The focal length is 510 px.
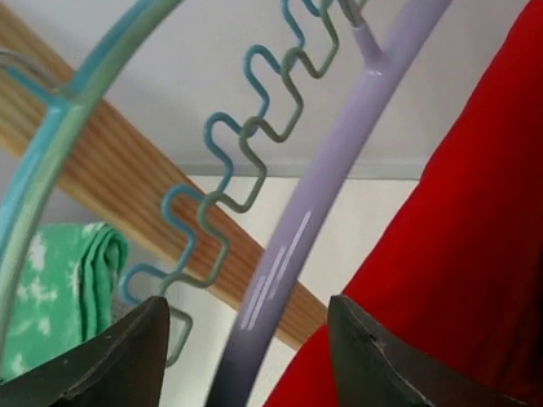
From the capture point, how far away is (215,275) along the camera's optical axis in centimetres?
30.9

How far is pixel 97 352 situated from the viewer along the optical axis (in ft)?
0.312

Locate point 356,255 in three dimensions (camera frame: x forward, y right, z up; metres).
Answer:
(0.672, 0.112, -0.069)

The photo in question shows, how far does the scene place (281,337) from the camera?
0.403 m

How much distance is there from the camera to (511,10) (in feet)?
1.460

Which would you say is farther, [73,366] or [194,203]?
[194,203]

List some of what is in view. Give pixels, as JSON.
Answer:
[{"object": "glossy lavender hanger", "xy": [291, 230]}]

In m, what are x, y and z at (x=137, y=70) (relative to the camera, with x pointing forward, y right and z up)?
(0.705, -0.185, 0.183)

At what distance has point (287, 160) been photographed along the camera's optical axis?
2.643ft

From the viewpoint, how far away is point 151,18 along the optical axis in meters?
0.212

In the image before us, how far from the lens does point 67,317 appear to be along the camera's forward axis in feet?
2.154

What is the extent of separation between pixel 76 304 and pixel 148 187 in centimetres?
44.0

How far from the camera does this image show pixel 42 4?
63.7cm

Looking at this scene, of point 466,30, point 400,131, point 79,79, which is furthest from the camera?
point 400,131

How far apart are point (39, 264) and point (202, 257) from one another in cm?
52.1

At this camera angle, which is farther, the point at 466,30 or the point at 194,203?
the point at 466,30

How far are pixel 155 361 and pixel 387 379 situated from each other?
0.209ft

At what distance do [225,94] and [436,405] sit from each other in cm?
65.3
